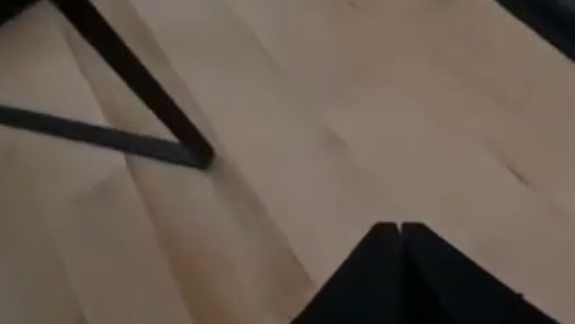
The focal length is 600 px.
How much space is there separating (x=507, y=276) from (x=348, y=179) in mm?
79

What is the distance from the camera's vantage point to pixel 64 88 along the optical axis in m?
0.358

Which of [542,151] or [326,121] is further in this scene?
[326,121]

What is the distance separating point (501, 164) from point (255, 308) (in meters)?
0.117

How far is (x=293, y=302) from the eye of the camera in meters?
0.245

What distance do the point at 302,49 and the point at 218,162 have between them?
74mm

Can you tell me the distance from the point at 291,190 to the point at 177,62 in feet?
0.370

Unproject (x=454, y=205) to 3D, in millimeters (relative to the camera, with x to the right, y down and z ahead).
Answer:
(69, 18, 241)

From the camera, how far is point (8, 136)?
0.352m

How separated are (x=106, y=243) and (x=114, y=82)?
0.327 ft

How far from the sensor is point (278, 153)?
0.932ft

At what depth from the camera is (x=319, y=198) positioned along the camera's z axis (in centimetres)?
26.5

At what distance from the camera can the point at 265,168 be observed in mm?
282

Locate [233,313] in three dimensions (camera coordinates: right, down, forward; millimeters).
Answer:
(-21, 62, 251)

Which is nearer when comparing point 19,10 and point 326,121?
point 326,121

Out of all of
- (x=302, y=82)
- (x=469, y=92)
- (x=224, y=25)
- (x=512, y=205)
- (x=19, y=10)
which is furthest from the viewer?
(x=19, y=10)

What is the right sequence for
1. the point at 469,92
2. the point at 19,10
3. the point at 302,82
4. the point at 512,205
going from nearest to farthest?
the point at 512,205
the point at 469,92
the point at 302,82
the point at 19,10

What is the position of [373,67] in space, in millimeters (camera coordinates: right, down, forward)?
(42, -46, 291)

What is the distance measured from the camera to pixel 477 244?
0.230 metres

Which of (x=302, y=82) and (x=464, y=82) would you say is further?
(x=302, y=82)

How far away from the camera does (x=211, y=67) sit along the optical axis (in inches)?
12.91

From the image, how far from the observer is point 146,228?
0.289 meters

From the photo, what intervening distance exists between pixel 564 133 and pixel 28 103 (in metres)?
0.290
